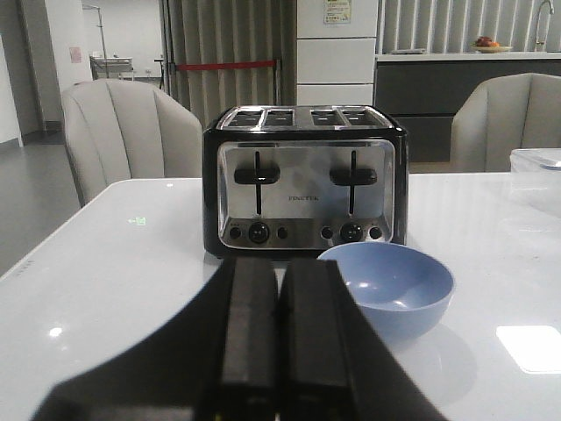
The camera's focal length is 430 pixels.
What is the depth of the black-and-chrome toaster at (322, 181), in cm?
52.4
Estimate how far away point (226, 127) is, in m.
0.532
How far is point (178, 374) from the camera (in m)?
0.067
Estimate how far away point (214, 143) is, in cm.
51.7
